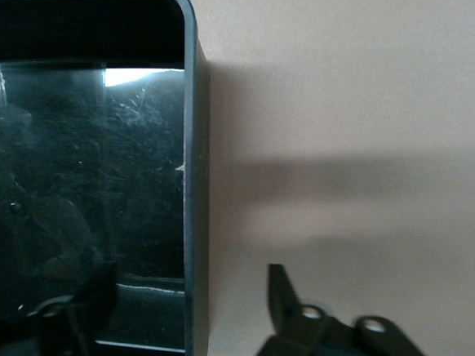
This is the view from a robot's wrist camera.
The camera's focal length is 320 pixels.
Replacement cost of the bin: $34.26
- What is the vertical displacement of the tray @ column 191, row 127 from the gripper axis in the end effector's frame, in cm? Tell me briefly.
- Approximately 7.7 cm up.
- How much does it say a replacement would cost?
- $34.26
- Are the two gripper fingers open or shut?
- Open, spread apart
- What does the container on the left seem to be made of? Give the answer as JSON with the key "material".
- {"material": "plastic"}
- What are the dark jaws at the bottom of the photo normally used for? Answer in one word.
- Gripping
